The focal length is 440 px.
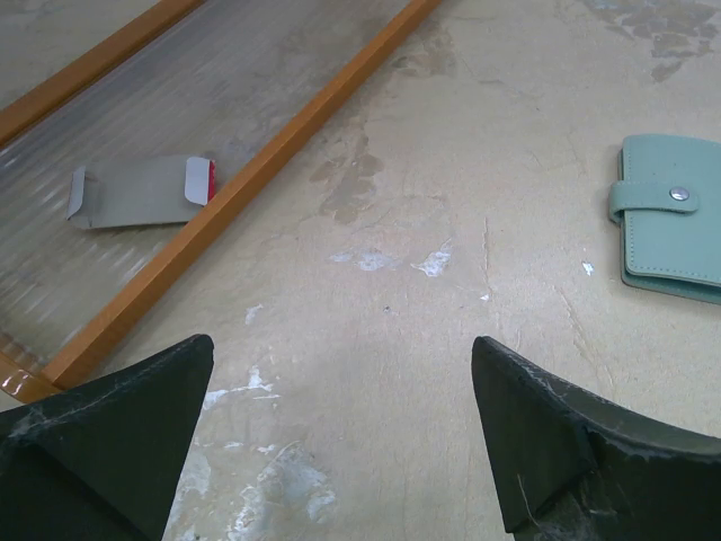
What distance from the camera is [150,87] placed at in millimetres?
332

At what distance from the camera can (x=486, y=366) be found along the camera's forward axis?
0.433ft

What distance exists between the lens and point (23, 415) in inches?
3.10

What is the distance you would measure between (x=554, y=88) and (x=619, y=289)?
0.17m

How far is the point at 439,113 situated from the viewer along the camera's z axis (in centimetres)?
31.3

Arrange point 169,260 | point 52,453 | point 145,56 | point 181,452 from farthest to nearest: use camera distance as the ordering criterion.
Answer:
point 145,56 > point 169,260 > point 181,452 > point 52,453

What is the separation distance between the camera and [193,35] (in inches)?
14.25

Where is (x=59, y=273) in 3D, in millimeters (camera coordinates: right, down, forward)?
(-181, -1, 256)

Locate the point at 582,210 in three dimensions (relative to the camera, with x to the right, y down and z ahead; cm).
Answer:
(13.4, -4.0, 27.0)

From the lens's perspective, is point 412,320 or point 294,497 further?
point 412,320

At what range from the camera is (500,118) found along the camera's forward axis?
1.014ft

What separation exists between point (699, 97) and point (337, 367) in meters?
0.32

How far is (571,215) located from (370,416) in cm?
17.2

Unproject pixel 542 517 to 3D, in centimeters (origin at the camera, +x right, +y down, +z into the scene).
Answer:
(3.7, 5.1, 9.1)

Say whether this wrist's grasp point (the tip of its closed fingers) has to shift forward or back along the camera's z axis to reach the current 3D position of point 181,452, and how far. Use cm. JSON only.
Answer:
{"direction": "back", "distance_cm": 2.4}

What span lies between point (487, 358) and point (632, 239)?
0.539ft

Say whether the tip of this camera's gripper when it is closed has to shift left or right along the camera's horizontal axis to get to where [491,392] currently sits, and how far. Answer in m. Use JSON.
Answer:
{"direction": "right", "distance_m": 0.044}

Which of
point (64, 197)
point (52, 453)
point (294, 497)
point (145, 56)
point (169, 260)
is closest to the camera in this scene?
point (52, 453)

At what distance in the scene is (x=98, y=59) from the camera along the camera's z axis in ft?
0.99

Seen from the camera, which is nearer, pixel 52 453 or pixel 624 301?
pixel 52 453

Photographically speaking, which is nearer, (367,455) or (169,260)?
(367,455)

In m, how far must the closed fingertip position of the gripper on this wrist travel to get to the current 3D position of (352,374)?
0.08

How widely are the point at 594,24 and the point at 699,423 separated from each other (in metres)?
0.32

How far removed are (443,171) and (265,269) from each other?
0.13m

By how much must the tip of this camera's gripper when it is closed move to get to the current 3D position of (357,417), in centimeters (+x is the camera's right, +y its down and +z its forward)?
(0.4, 4.6, 6.7)

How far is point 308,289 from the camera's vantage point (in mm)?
249

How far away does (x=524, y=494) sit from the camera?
0.10 metres
